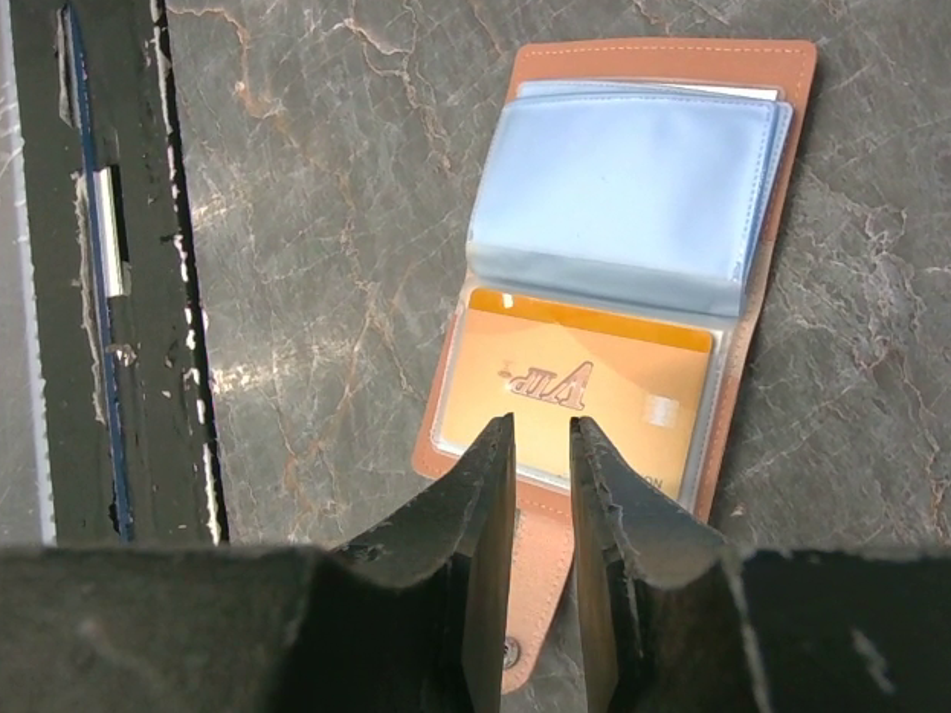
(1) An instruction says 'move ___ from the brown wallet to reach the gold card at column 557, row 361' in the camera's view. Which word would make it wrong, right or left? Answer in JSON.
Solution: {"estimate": "right"}
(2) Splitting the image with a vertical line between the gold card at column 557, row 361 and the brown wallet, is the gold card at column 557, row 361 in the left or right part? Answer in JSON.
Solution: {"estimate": "left"}
